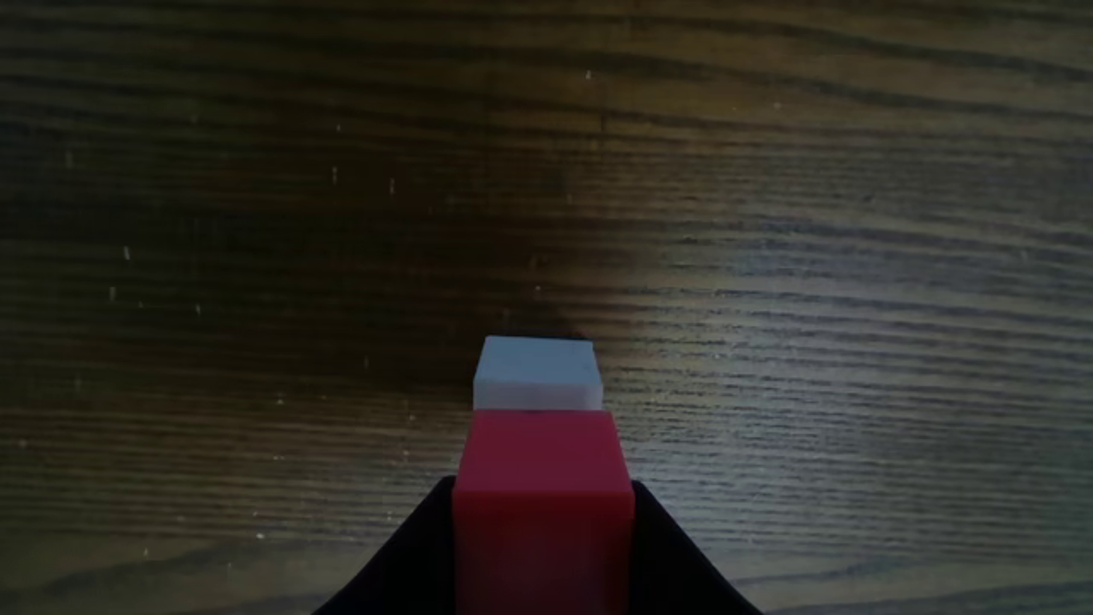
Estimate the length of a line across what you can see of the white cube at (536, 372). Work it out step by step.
Real size ≈ 2.6 cm
Edges: (475, 372), (598, 372)
Apparent size = 598 − 475 = 123 px
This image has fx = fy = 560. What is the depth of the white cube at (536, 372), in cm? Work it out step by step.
Depth = focal length × real size / apparent size = 560 × 2.6 / 123 = 11.8 cm
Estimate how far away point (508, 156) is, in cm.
12.3
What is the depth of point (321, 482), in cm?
14.5
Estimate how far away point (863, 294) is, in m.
0.13
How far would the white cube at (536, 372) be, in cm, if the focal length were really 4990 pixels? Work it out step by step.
Depth = focal length × real size / apparent size = 4990 × 2.6 / 123 = 105.5 cm
